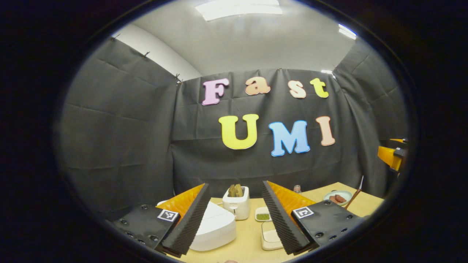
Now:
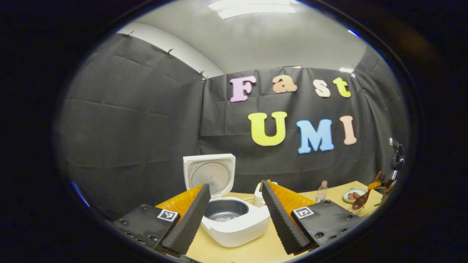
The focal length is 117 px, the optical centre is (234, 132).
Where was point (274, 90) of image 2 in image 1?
[246, 92]
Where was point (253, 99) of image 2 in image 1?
[225, 102]
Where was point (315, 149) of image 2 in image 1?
[289, 151]
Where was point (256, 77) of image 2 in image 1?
[229, 80]
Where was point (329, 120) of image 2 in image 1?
[304, 121]
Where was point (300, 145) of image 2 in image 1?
[273, 148]
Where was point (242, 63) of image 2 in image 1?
[221, 65]
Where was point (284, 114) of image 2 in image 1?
[256, 116]
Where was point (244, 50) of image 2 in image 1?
[224, 53]
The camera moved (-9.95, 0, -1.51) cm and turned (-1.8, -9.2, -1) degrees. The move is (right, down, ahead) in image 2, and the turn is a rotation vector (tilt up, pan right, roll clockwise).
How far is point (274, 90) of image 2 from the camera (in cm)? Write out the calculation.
Match in image 1: (246, 92)
Lens distortion: too large to triangulate
Estimated depth ≈ 105.5 cm
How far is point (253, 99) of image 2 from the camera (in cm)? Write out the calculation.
Match in image 1: (225, 102)
Lens distortion: too large to triangulate
Estimated depth ≈ 111.0 cm
